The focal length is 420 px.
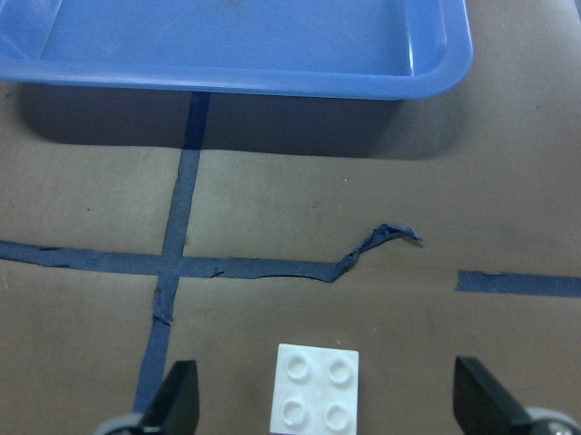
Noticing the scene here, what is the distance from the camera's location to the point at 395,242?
0.205 meters

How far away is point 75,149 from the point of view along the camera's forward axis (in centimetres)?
22.3

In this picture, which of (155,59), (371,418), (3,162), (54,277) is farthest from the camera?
(155,59)

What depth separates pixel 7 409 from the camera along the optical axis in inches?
6.76

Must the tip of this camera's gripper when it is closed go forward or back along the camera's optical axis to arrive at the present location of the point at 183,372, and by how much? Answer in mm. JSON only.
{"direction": "back", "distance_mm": 25}

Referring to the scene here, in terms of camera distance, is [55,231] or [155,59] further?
[155,59]

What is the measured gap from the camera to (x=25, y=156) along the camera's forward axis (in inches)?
8.72

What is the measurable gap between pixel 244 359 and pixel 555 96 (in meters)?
0.226

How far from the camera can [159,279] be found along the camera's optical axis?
195 millimetres

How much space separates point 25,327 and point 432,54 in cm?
24.2

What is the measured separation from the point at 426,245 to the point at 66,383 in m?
0.172

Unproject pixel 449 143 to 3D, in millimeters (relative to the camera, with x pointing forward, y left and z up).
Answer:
(229, -84, 39)

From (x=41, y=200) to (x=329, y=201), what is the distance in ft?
0.477

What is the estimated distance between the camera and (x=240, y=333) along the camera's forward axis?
186 millimetres

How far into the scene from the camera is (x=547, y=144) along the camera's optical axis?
0.229 m

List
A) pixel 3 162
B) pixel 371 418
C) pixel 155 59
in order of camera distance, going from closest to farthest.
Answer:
pixel 371 418, pixel 3 162, pixel 155 59

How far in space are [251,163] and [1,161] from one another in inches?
5.18

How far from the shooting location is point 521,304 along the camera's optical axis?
0.193 meters

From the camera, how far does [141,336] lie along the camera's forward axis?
18.5 cm

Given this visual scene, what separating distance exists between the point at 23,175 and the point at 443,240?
21.7 centimetres

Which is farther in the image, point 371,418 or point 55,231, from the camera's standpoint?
point 55,231

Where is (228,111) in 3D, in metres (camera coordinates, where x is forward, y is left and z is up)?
(0.235, 0.038, 0.058)

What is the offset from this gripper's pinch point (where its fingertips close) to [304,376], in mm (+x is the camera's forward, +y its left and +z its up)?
(-3, 8, 0)

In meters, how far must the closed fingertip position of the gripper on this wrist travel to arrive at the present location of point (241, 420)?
0.043

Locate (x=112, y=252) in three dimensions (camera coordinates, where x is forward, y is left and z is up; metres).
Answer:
(0.200, 0.088, -0.018)

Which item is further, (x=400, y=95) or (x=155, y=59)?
(x=155, y=59)

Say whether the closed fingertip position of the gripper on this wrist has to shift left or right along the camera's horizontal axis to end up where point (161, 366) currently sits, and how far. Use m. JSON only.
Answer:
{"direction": "left", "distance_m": 0.069}
